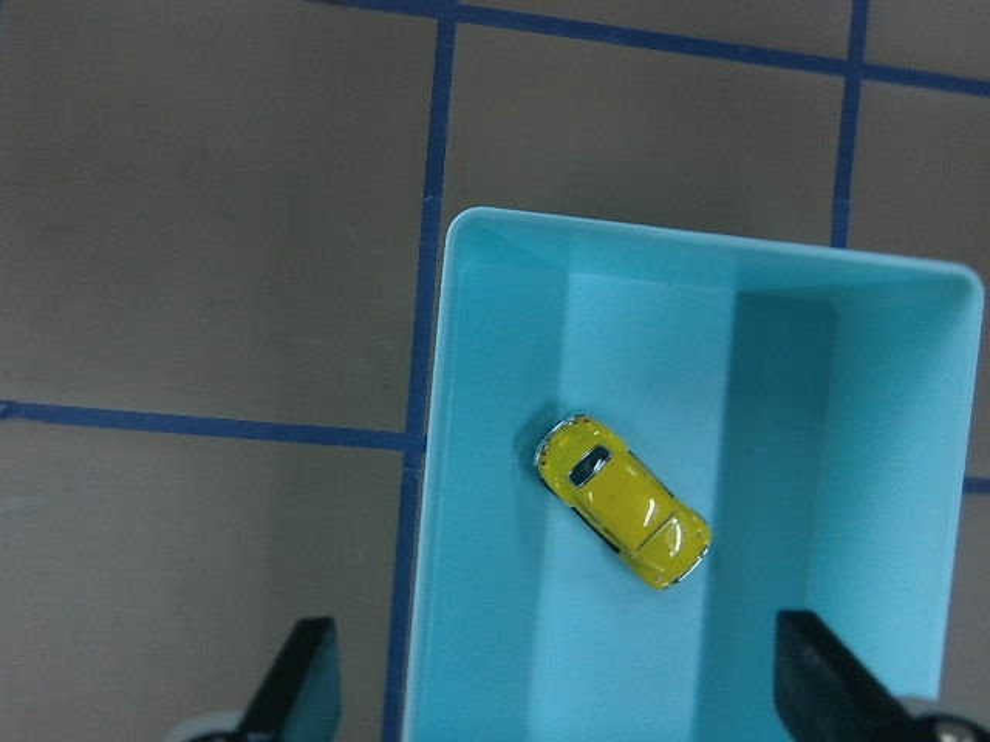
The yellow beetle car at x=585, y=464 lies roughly 8.6 inches from the fingertips.
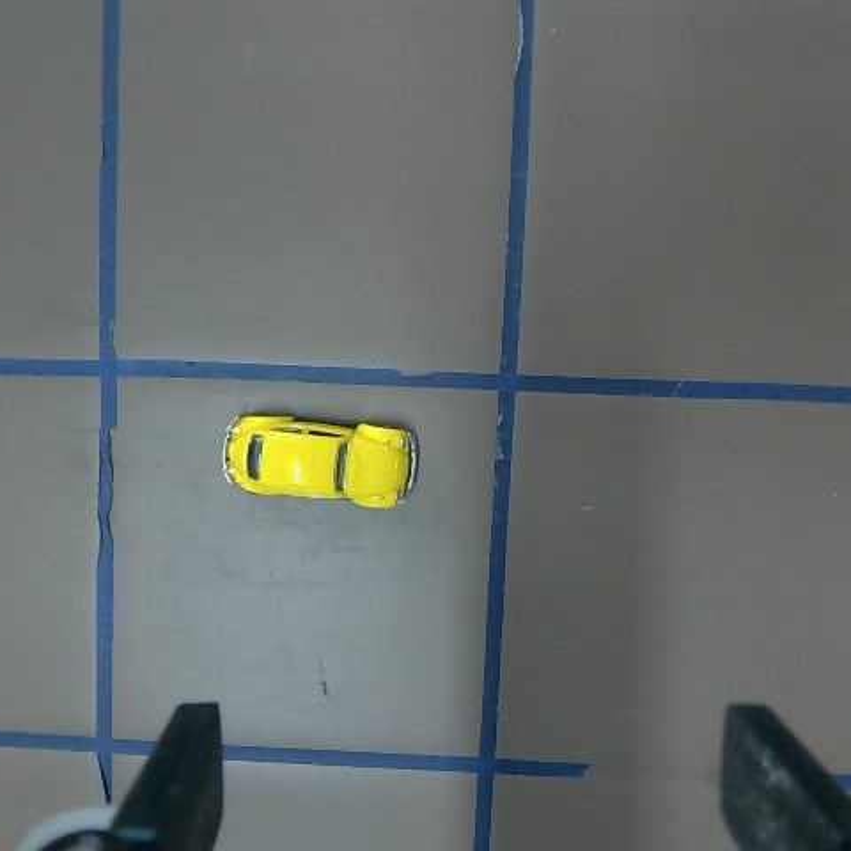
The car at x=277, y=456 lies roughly 12.4 inches from the fingertips.
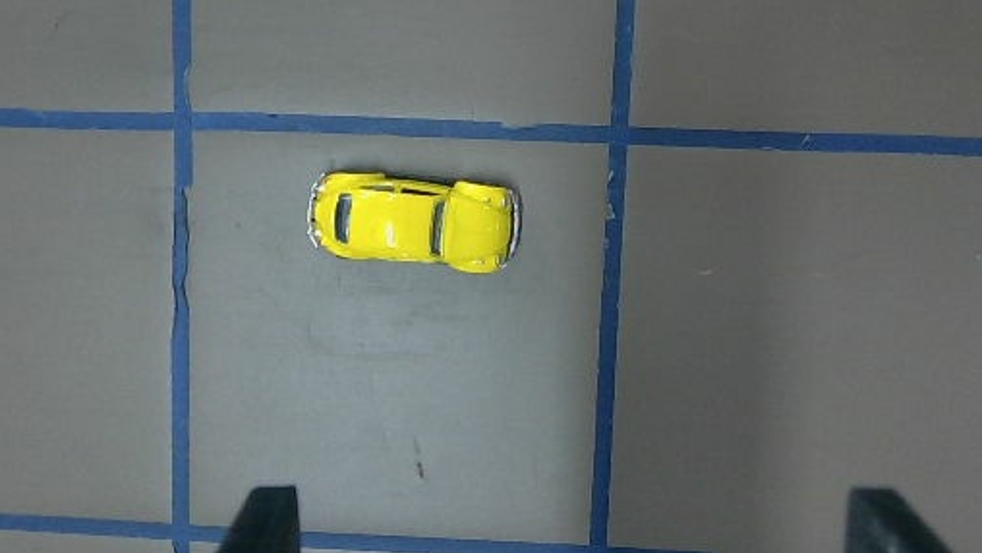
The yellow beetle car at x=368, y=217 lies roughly 12.3 inches from the fingertips.
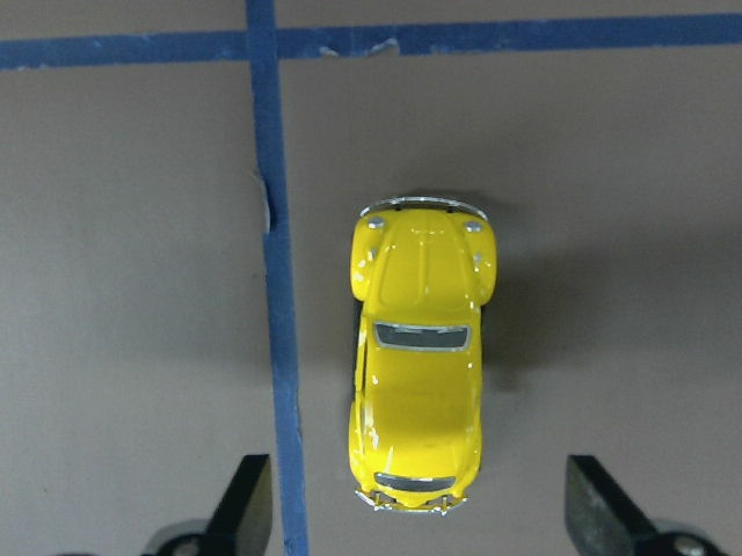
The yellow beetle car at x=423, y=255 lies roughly 2.6 inches from the fingertips.
